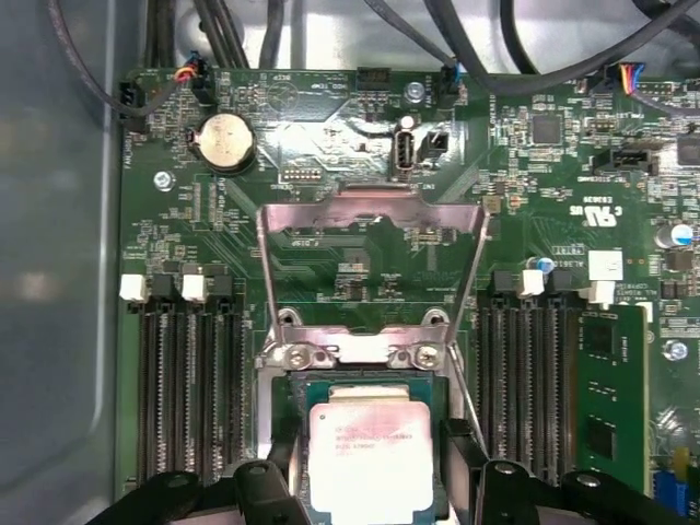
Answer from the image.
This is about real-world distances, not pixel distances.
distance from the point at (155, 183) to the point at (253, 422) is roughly 10 cm
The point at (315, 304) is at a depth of 16 cm.
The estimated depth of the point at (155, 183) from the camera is 16 cm.
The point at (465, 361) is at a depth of 16 cm.
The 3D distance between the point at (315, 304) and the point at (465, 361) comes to 6 cm.
